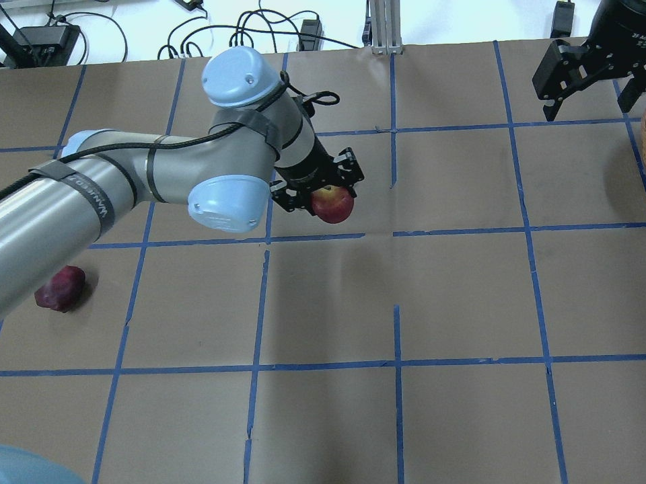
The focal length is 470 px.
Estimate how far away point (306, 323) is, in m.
0.825
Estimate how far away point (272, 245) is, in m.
0.893
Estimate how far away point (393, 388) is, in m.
0.771
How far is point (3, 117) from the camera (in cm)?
105.8
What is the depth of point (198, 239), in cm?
90.3
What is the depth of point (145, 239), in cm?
90.7
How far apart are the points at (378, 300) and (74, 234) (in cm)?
50.7
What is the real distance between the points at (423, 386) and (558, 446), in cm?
22.3
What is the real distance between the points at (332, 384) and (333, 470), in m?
0.129
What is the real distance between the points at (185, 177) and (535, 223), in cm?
62.4
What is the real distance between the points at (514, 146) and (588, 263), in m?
0.277
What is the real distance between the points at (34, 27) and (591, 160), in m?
1.455
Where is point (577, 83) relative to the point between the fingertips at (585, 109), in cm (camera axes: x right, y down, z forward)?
-3.8, -0.8, -6.8
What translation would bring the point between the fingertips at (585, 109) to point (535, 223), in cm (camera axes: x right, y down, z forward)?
4.1, 12.4, 31.5
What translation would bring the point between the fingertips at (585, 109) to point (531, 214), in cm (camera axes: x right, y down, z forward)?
3.8, 10.6, 32.5
